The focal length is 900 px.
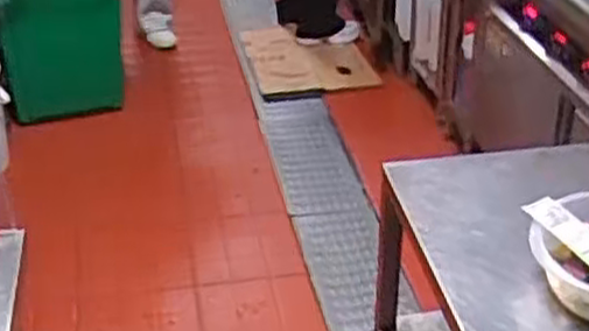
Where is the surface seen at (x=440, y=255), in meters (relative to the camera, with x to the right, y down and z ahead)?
(0.186, 0.115, 1.144)

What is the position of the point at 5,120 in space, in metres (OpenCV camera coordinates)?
(-0.908, -0.141, 2.832)

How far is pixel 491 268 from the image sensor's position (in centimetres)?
111.4

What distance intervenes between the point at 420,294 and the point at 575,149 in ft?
1.126

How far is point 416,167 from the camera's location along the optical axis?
1.277 metres

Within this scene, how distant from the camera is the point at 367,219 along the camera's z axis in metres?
2.793

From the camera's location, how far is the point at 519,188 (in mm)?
1235

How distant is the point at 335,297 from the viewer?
2.404 metres

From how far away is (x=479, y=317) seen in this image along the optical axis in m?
1.041

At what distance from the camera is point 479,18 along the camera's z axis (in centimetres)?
265.0

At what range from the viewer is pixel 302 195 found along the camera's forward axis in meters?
2.847

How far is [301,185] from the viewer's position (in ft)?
9.469

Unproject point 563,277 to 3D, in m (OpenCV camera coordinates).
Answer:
(0.310, 0.129, 1.029)

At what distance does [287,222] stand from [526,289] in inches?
65.50
